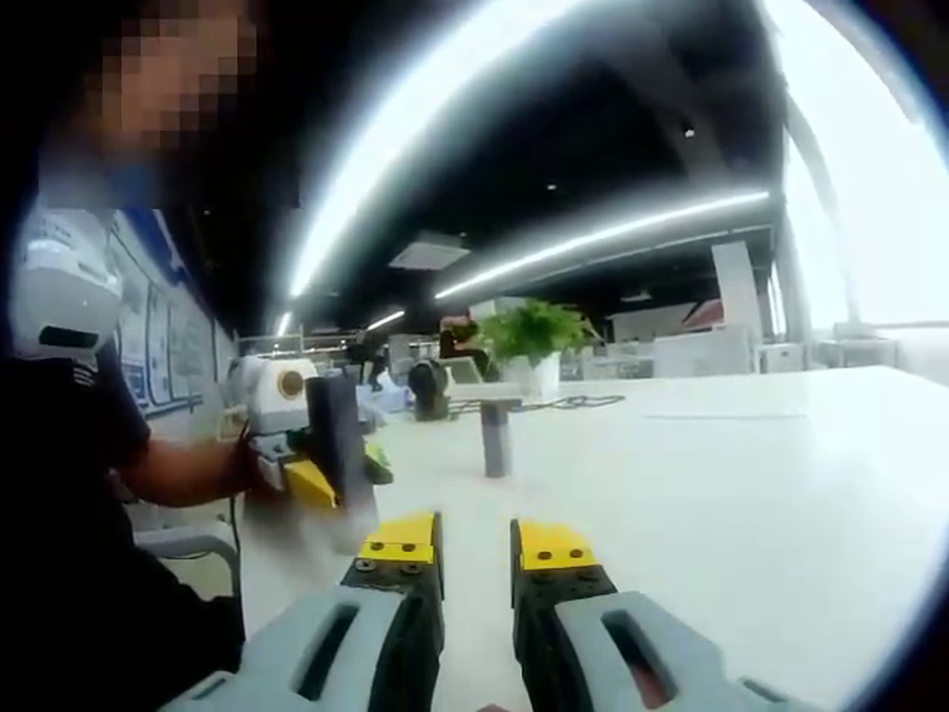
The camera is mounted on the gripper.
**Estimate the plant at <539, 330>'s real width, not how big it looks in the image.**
~181 millimetres

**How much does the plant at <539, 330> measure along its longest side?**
~322 millimetres

